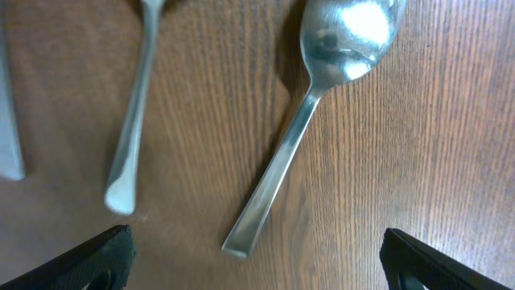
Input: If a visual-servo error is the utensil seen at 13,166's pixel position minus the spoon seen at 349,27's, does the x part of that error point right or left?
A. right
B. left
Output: B.
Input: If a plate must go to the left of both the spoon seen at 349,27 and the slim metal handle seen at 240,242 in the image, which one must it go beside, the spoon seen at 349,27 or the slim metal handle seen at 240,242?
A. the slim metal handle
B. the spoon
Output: A.
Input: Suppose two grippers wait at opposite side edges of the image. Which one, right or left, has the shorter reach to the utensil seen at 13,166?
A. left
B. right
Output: A.
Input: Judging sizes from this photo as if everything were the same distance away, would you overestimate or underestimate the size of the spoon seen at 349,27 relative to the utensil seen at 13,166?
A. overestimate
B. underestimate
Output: A.
